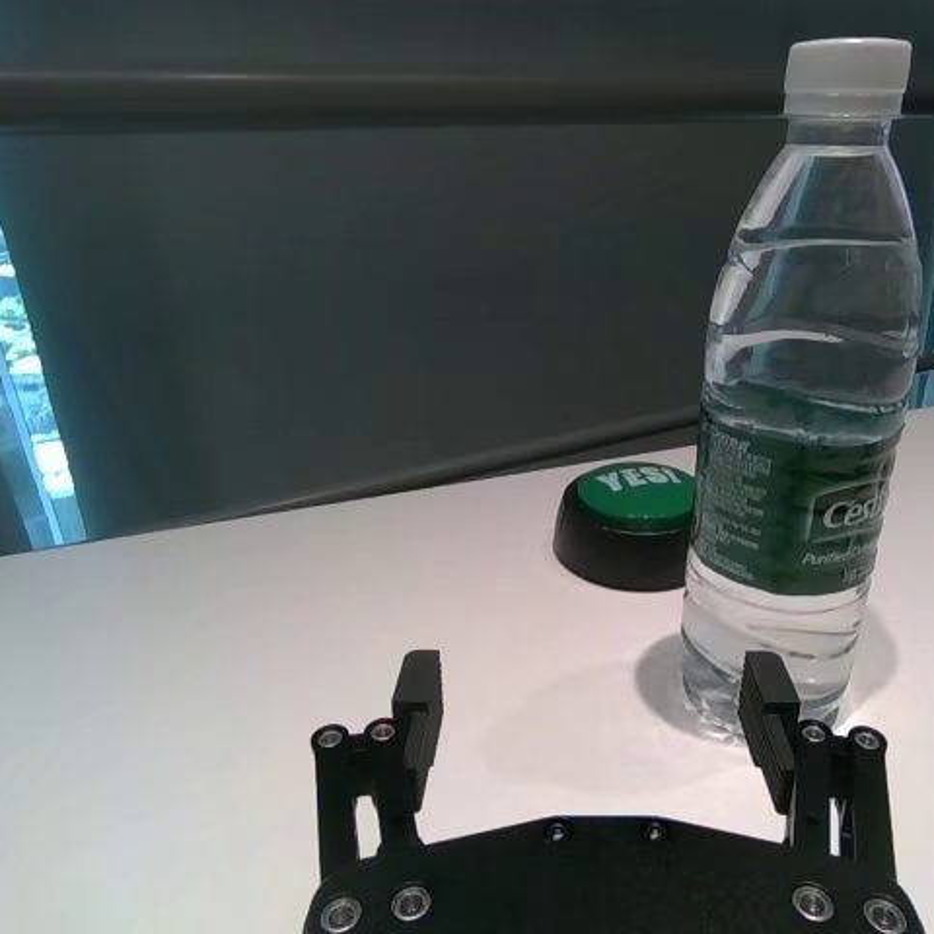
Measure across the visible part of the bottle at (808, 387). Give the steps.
Actual size ≈ 5.7 cm
Edge pixels: (705, 378), (906, 396)
Size in the image = √((906 - 705)² + (396 - 378)²) = 202 px
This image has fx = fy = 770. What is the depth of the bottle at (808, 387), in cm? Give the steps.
Depth = focal length × actual size / size in the image = 770 × 5.7 / 202 = 21.7 cm
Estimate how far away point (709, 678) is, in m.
0.263
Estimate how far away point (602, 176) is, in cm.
84.6
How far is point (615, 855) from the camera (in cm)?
10.2
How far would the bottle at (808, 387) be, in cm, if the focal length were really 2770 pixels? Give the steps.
Depth = focal length × actual size / size in the image = 2770 × 5.7 / 202 = 78.2 cm
